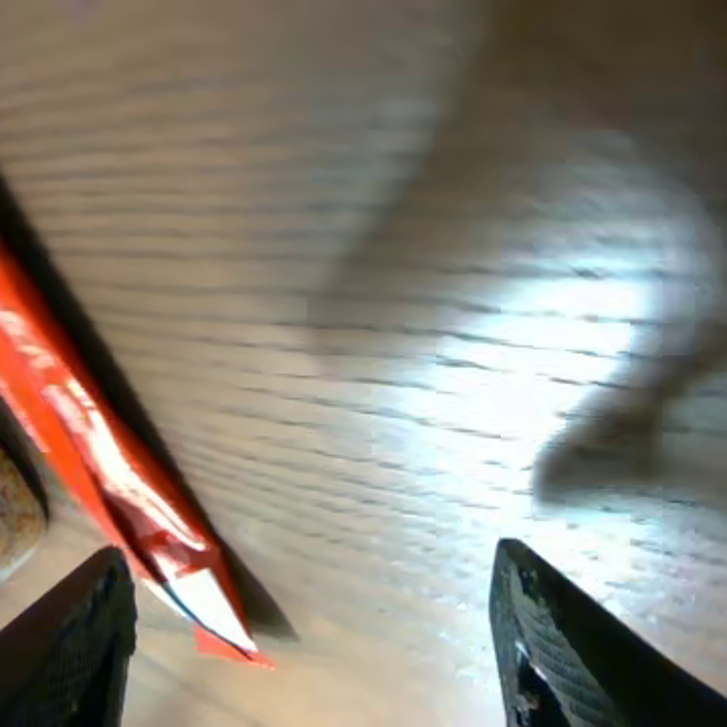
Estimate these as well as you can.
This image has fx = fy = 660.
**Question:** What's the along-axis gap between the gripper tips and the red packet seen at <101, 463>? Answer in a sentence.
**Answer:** Only counting the approach direction, the red packet seen at <101, 463> is forward of the fingertip plane by 50 millimeters.

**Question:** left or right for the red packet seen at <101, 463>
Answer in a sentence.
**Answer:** Relative to the gripper, the red packet seen at <101, 463> is on the left.

